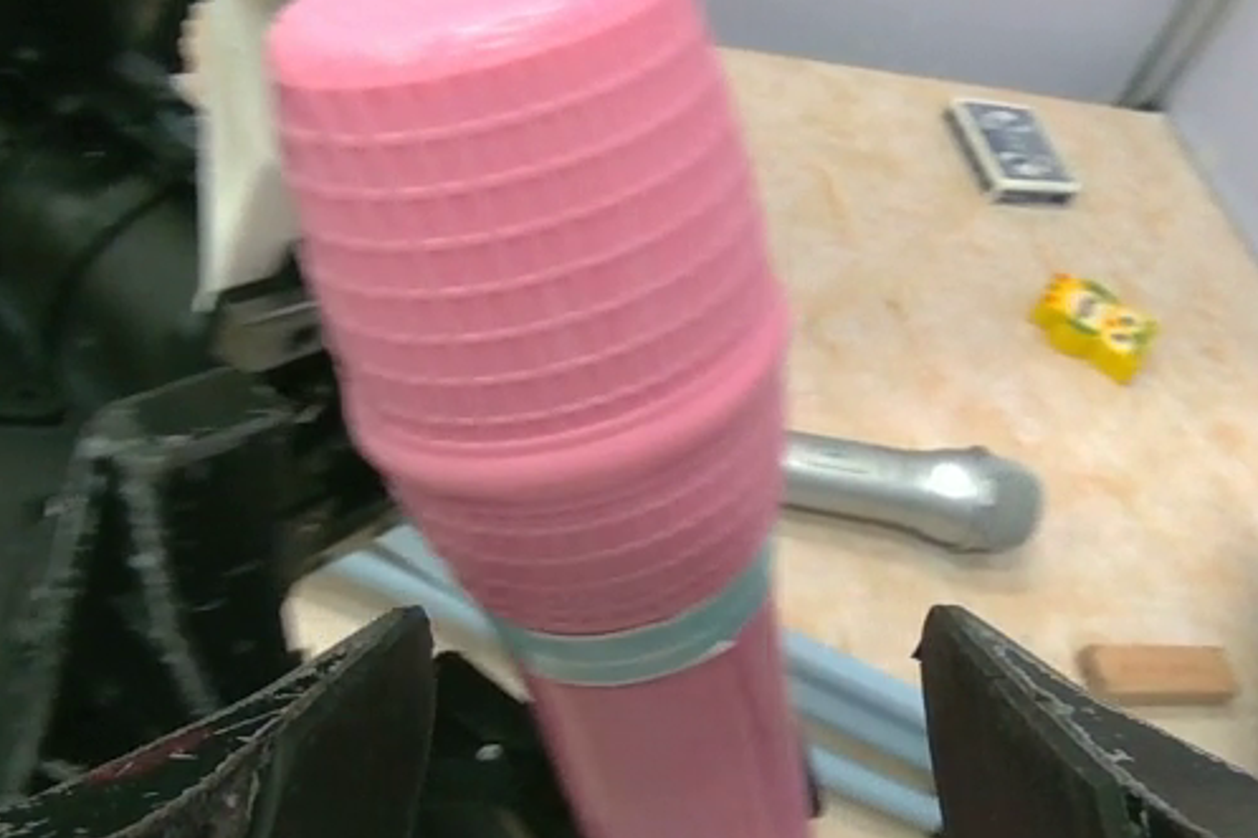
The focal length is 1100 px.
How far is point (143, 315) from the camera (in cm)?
18.3
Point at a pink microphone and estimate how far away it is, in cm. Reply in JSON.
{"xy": [553, 310], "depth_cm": 8.9}
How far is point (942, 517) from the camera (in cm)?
50.5
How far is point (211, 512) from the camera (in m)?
0.136
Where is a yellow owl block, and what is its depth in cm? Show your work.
Location: (1097, 330)
Edge pixels: (1044, 298), (1144, 353)
Span in the image = √((1144 − 1044)² + (353 − 298)²) = 114 px
Actual span ≈ 6.6 cm
Depth = focal length × actual span ÷ span in the image = 1100 × 6.6 ÷ 114 = 63.7 cm
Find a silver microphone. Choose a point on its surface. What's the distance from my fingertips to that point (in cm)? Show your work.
Where the fingertips would meet: at (677, 634), depth ≈ 14.9 cm
Silver microphone: at (955, 500), depth ≈ 50.2 cm
Ahead = object depth − fingertip depth = 50.2 − 14.9 = 35.3 cm
Right of the fingertips ≈ 11.8 cm
Down from the fingertips ≈ -1.3 cm
Total distance = √(ahead² + right² + down²) = √(35.3² + 11.8² + (-1.3)²) = 37.2 cm
